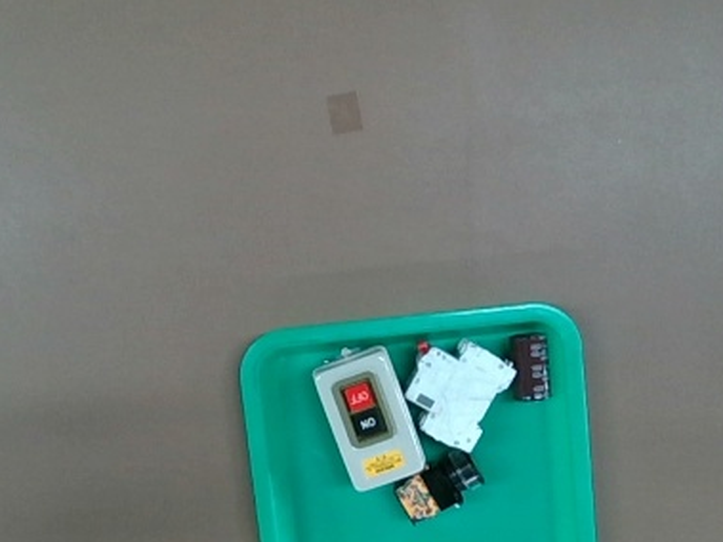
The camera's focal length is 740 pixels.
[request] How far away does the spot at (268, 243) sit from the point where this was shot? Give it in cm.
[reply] 58.6 cm
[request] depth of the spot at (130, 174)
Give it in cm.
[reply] 58.3 cm
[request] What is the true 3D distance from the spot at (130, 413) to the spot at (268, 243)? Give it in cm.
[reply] 17.7 cm
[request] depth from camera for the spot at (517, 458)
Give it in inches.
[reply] 23.3 in
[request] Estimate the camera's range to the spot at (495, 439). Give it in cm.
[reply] 59.1 cm
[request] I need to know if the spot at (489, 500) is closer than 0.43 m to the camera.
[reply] no
